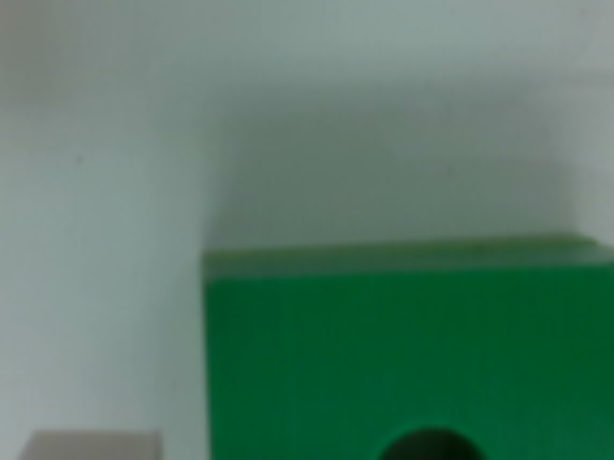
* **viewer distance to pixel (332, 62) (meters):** 0.203
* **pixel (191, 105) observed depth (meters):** 0.202
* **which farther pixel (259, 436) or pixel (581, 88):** pixel (581, 88)
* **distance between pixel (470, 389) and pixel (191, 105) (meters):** 0.061
